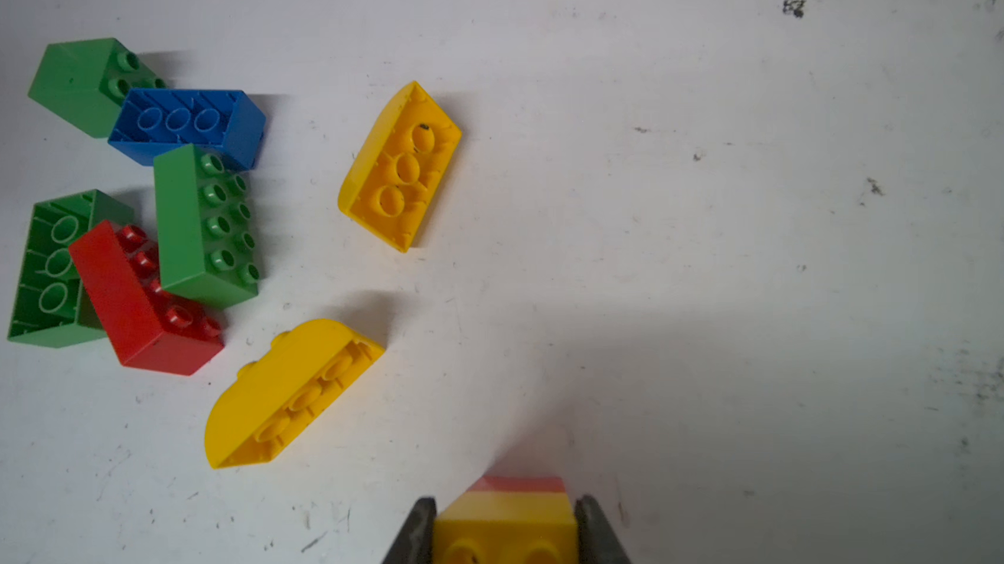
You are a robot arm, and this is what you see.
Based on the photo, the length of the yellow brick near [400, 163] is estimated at 0.064 m.
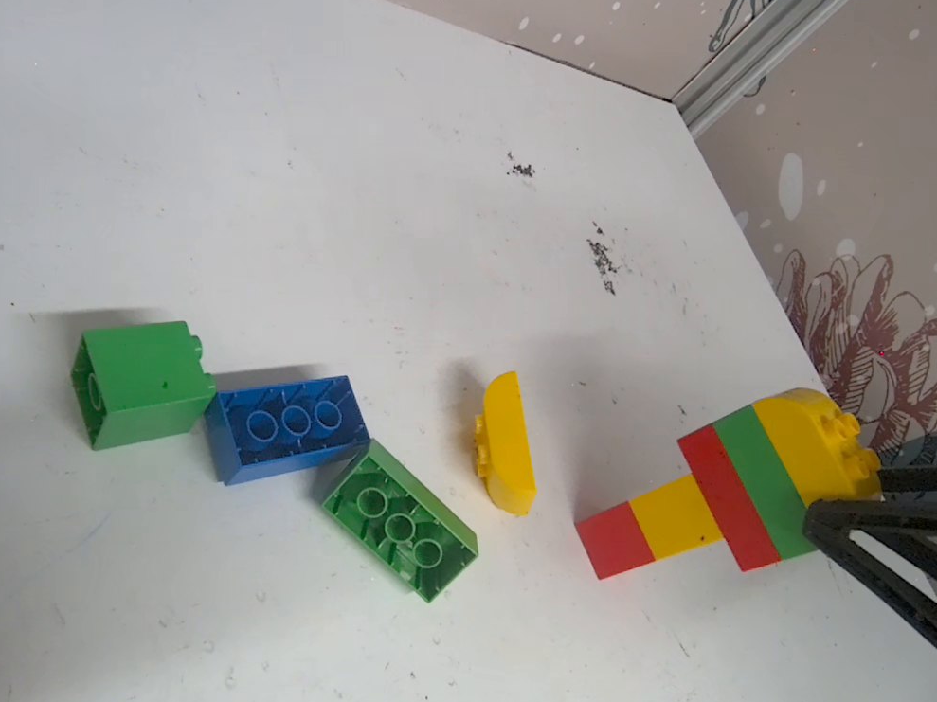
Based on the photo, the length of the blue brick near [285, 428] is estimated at 0.068 m.
